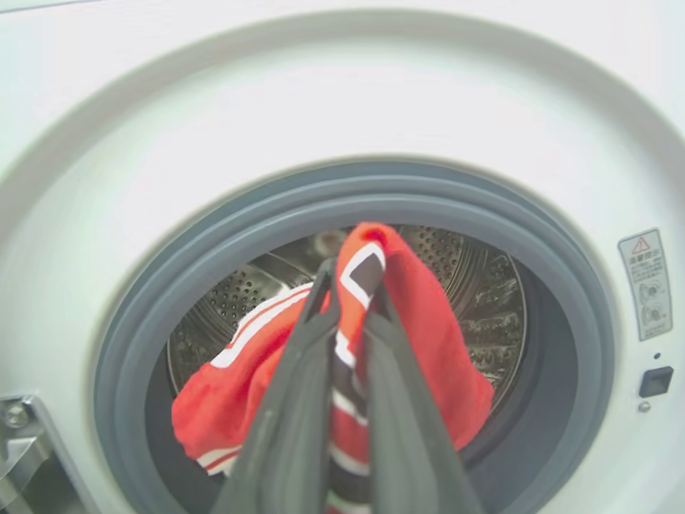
depth to the surface at (137,24) (centimeters): 13.6
the surface at (559,472) depth (centimeters): 26.7
the surface at (650,63) camera range (centimeters): 15.1
sensor-to-surface at (15,88) distance (centimeters): 14.0
depth of the surface at (28,297) (centimeters): 18.9
